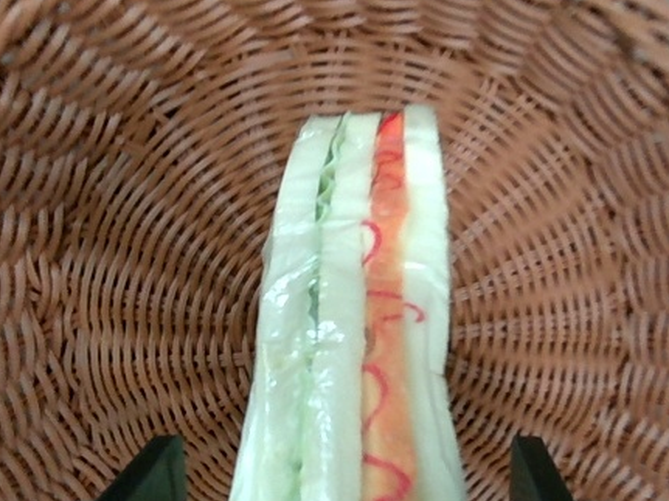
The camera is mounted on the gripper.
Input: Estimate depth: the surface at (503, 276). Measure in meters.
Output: About 0.224m
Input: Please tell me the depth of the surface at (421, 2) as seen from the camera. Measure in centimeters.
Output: About 20.1cm
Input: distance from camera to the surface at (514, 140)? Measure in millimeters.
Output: About 218mm
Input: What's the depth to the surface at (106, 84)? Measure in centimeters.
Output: About 21.4cm
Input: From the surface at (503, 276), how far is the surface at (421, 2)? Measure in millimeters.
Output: About 102mm
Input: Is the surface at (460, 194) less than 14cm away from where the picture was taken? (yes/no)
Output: No
